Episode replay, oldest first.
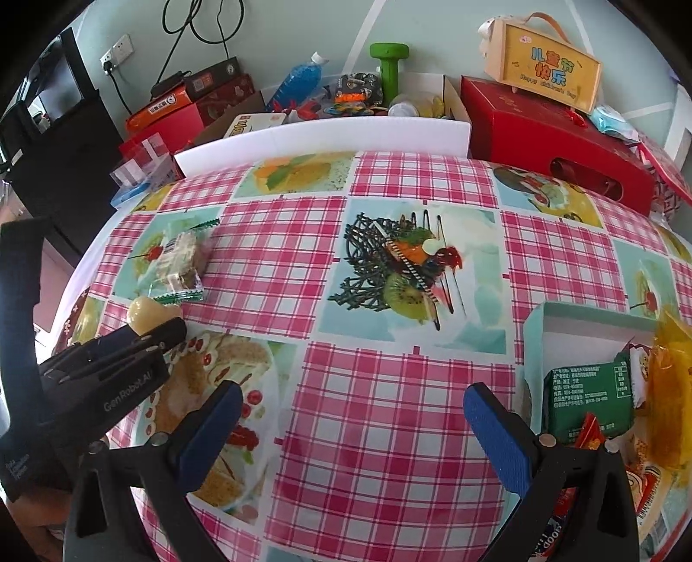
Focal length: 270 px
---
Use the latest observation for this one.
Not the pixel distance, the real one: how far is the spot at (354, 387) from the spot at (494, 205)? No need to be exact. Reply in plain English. Straight line: 177 millimeters.
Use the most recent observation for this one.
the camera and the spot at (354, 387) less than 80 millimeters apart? No
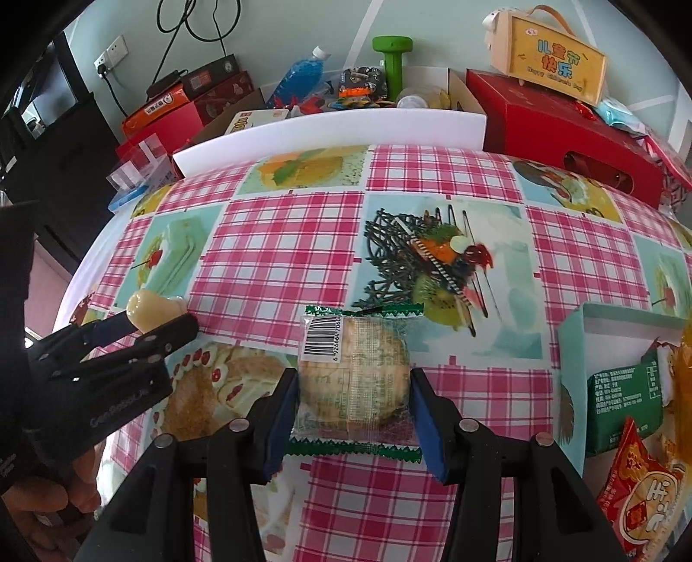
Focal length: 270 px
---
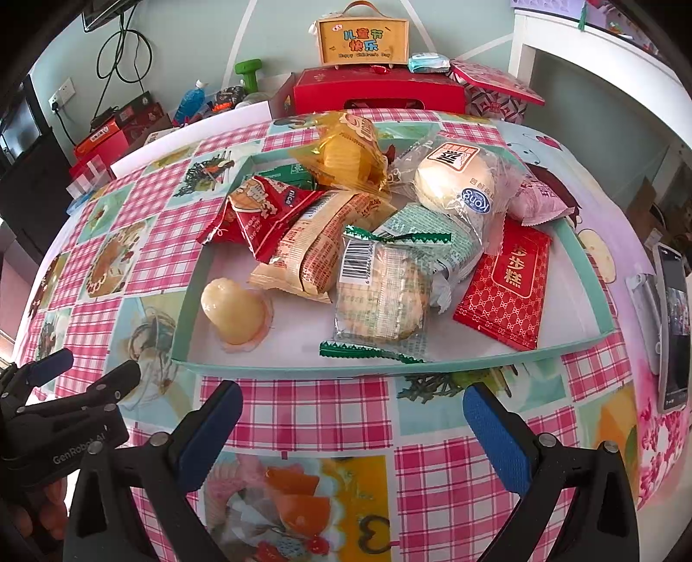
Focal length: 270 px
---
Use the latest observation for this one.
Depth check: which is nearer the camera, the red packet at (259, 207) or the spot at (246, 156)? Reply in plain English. The red packet at (259, 207), it seems.
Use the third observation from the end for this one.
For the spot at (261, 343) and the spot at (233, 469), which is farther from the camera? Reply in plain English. The spot at (261, 343).
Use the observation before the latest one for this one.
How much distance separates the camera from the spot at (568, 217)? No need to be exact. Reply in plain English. Depth: 152 millimeters.
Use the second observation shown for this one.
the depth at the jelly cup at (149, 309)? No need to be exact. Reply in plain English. Looks like 136 millimeters.
